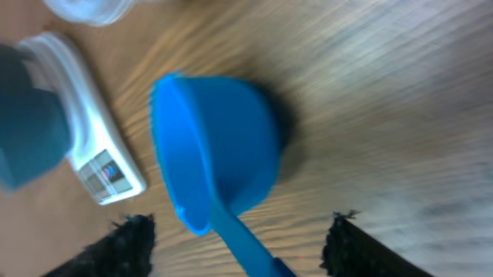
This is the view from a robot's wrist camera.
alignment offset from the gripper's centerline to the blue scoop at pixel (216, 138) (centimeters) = left 1.2 / up 2.6
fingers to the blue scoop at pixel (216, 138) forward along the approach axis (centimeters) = 2.6
